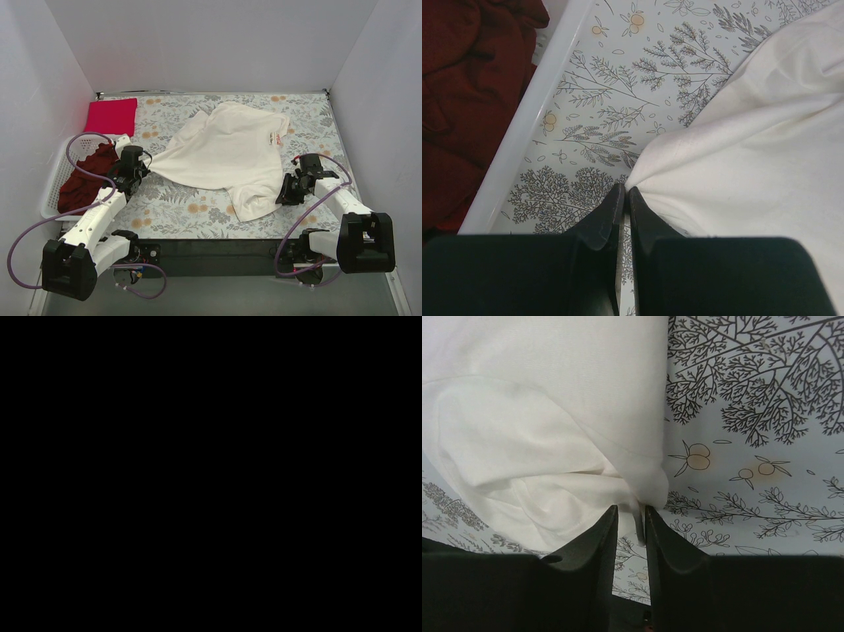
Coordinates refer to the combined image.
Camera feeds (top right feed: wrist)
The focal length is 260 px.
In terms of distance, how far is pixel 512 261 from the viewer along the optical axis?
0.103 feet

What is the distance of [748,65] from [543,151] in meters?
0.224

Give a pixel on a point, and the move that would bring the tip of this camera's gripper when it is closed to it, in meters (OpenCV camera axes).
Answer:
[639,172], offset (0.010, -0.008, 0.055)

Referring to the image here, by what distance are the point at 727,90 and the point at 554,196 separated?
0.198 m

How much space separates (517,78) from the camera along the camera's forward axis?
183mm

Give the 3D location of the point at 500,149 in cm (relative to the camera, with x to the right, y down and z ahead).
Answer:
(-6.8, -0.6, 13.6)

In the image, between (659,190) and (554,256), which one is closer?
(554,256)

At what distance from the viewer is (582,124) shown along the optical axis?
0.243 metres

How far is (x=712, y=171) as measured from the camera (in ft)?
0.815

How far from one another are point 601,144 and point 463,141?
0.370 feet

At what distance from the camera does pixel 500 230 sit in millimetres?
230

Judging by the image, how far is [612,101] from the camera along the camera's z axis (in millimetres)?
248

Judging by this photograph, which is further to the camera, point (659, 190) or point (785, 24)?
point (785, 24)

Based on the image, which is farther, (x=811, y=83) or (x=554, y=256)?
(x=811, y=83)

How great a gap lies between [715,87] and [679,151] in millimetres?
91

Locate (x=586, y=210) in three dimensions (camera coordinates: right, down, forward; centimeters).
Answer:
(-3.9, 4.7, 24.2)

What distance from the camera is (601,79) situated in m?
0.248

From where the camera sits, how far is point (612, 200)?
0.115 metres
